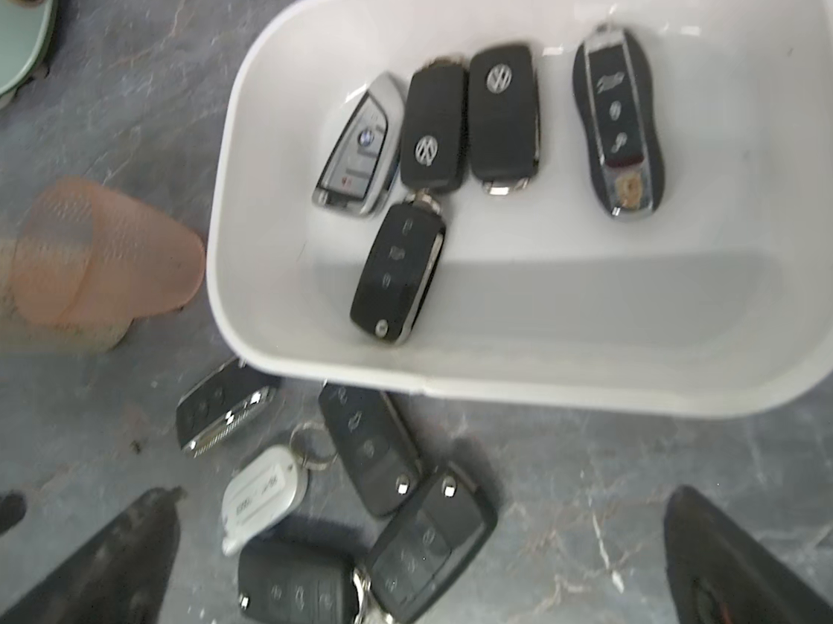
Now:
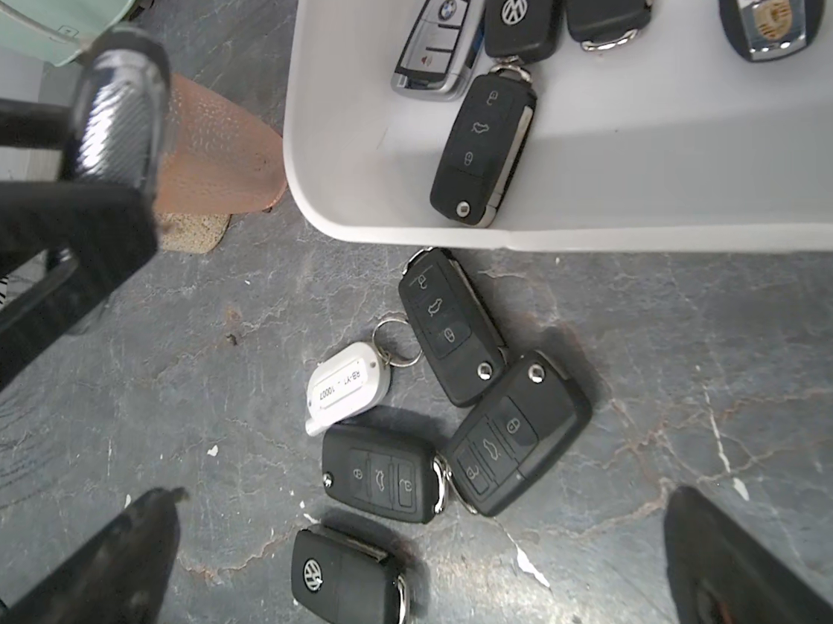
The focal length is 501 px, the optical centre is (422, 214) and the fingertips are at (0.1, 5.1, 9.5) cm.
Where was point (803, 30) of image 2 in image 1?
[650, 201]
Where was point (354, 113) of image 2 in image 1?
[276, 227]
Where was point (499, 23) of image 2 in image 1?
[413, 159]
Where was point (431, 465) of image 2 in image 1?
[351, 578]
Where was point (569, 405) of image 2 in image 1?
[478, 516]
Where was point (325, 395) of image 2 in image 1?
[242, 508]
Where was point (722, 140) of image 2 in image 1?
[594, 280]
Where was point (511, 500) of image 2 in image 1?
[426, 608]
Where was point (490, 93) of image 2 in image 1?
[405, 222]
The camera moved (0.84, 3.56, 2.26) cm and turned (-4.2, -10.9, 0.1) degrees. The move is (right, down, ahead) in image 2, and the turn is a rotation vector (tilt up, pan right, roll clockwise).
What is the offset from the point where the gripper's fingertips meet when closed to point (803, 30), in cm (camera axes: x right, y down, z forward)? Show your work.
Match in image 1: (650, 201)
Lens distortion: small, but non-square pixels can throw off triangulation
Estimated depth ~ 16.0 cm
Right of the camera ~ 12.2 cm
Down from the camera ~ -5.5 cm
From the fingertips = (right, down, depth) - fingertips = (12.2, -5.5, 16.0) - (0.1, 5.1, 9.5) = (12.1, -10.6, 6.5) cm
Would the fingertips close on that exact spot? no
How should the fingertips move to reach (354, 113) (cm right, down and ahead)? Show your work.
Match in image 1: (276, 227)
Lens distortion: small, but non-square pixels can throw off triangulation
Estimated depth ~ 25.6 cm
Right of the camera ~ -3.5 cm
Down from the camera ~ -4.8 cm
From the fingertips = (right, down, depth) - fingertips = (-3.5, -4.8, 25.6) - (0.1, 5.1, 9.5) = (-3.6, -9.9, 16.1) cm
Would the fingertips close on that exact spot? no
